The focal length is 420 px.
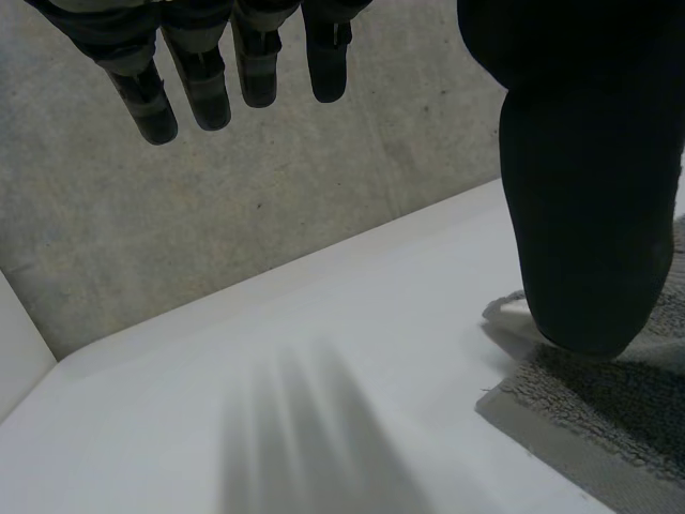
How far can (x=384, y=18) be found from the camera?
0.635 metres

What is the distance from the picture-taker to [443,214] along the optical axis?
2.125 feet

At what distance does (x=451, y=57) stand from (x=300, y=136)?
279 millimetres

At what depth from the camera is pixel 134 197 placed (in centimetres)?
59.8

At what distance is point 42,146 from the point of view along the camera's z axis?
21.96 inches

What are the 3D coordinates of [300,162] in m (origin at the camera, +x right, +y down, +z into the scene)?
(-0.067, -0.151, 0.647)

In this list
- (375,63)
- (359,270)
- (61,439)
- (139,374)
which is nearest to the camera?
(61,439)

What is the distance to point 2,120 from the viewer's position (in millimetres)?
541

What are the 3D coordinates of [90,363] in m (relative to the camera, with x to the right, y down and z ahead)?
(-0.328, 0.134, 0.540)

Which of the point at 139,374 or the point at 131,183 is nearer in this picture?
the point at 139,374

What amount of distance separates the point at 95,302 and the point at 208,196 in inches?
8.92

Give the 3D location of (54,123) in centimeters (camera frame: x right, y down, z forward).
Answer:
(-38.7, -18.3, 55.6)

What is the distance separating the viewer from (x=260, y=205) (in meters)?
0.645

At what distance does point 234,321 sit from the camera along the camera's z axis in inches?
20.56

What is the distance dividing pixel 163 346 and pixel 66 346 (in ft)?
0.664

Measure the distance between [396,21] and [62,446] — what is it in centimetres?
68.5

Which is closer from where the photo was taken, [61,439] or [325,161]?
[61,439]

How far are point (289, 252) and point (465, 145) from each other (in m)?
0.346

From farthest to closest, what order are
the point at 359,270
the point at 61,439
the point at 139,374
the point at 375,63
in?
the point at 375,63
the point at 359,270
the point at 139,374
the point at 61,439

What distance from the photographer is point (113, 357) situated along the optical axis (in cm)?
53.7

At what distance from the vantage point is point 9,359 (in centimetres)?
51.0

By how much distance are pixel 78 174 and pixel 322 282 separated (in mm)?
370
